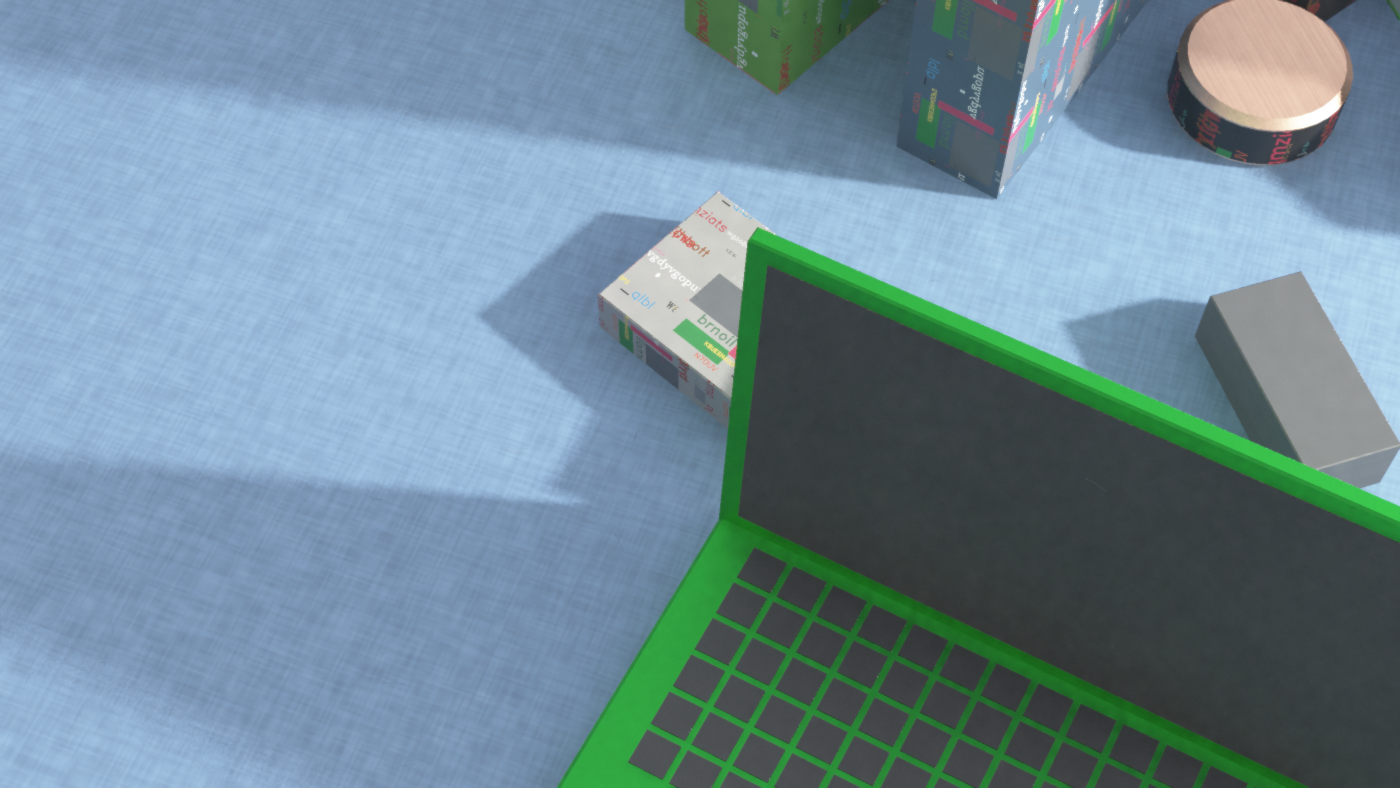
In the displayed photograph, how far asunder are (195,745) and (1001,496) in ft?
1.141

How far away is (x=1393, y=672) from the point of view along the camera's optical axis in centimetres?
74.1

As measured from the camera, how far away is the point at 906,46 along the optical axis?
1049mm

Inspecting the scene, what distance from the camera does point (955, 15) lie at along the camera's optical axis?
916 mm

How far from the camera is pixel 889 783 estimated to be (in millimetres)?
827

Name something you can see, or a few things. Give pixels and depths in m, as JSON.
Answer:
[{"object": "can", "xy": [1259, 81], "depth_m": 0.992}]

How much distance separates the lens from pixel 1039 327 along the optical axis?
3.146 feet

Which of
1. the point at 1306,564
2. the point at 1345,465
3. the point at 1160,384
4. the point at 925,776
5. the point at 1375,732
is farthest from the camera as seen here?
the point at 1160,384

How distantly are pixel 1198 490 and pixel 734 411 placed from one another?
195mm

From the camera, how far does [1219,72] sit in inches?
39.17

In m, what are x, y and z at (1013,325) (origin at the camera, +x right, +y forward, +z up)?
(0.147, 0.959, 0.032)

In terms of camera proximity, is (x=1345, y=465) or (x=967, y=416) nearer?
(x=967, y=416)

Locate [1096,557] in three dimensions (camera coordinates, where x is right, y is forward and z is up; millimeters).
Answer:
(151, 778, -62)

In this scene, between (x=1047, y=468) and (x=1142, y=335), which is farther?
(x=1142, y=335)

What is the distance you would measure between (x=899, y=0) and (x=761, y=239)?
36.3 centimetres

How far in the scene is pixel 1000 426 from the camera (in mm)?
749

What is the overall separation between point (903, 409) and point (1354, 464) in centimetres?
24.0

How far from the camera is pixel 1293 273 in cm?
93.4
